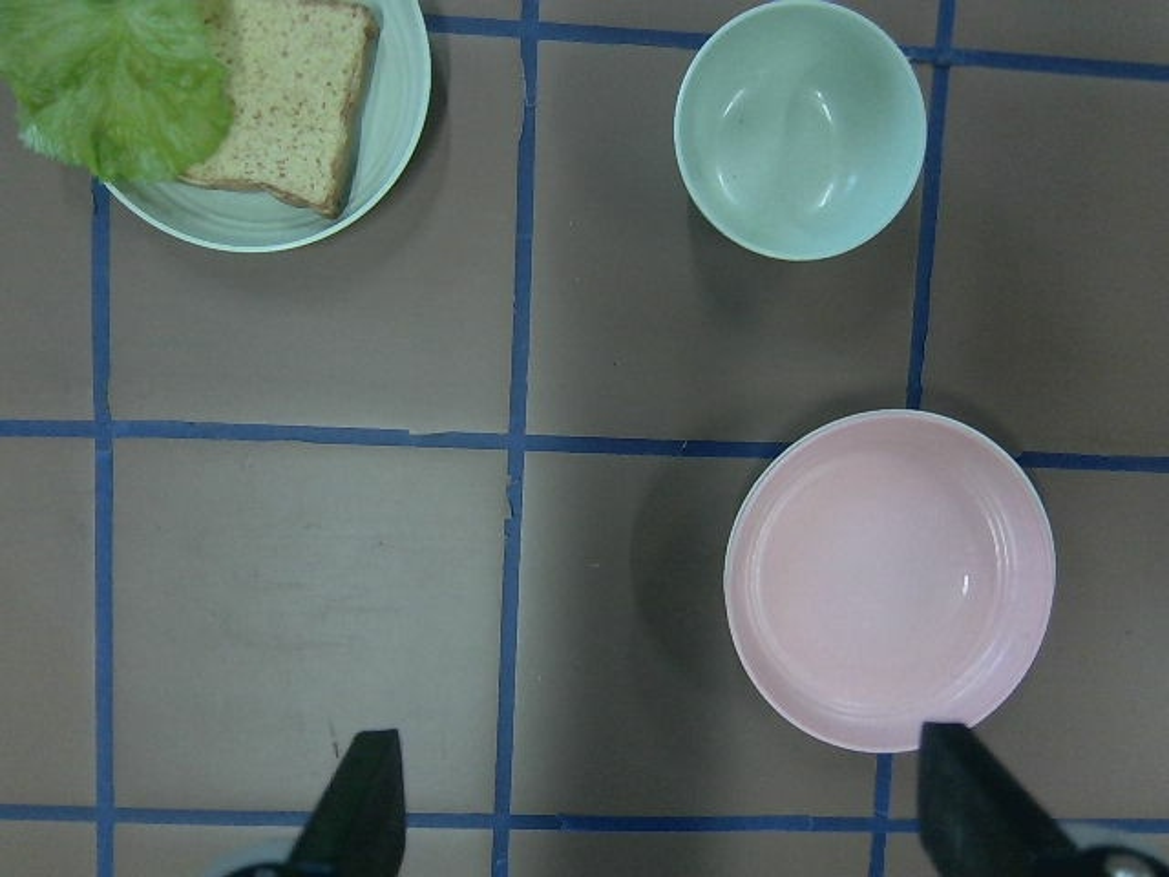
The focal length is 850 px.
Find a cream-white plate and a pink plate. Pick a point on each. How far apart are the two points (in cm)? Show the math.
Cream-white plate: at (221, 220), depth ≈ 48.3 cm
Pink plate: at (890, 556), depth ≈ 52.4 cm
Difference in the image plane ≈ 44.2 cm
Depth difference = 52.4 - 48.3 = 4.1 cm
Total distance = sqrt(difference in the image plane^2 + depth difference^2) = sqrt(44.2^2 + 4.1^2) = 44.4 cm
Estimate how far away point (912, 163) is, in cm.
46.3
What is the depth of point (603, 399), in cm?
51.4
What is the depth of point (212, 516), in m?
0.506
